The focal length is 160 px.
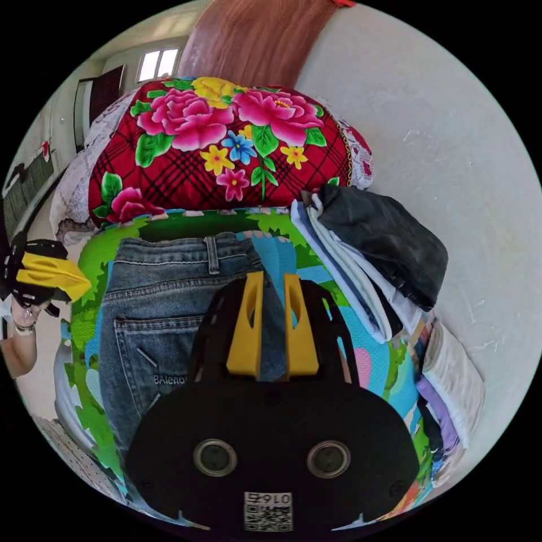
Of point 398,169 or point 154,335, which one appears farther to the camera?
point 398,169

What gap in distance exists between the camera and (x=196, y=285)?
0.673 feet

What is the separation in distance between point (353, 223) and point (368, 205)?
9.3cm

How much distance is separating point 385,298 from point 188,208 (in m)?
0.47

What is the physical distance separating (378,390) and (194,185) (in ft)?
1.99

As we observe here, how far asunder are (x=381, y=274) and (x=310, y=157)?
0.38 m

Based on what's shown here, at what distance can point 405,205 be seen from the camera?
0.49m

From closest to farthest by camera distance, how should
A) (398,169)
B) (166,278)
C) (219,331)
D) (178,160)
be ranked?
(219,331), (166,278), (178,160), (398,169)

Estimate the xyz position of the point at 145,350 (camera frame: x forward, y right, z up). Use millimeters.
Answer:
(146, -160, -93)

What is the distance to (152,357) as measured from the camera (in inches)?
5.76

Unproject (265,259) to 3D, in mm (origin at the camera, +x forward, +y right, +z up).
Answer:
(340, -18, 36)

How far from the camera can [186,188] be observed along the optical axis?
0.904 feet

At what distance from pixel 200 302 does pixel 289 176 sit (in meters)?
0.39

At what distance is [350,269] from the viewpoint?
318 mm

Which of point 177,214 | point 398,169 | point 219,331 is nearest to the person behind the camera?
point 219,331

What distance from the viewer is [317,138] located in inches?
14.67

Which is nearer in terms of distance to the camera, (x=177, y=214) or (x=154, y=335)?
(x=154, y=335)

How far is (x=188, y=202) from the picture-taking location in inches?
11.75

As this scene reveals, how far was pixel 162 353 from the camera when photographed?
154 mm

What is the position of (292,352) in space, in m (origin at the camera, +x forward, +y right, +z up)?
(0.066, 0.008, -0.034)

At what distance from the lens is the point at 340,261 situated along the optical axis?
33.9 cm

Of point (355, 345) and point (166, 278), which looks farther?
point (355, 345)

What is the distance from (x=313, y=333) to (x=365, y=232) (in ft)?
0.99
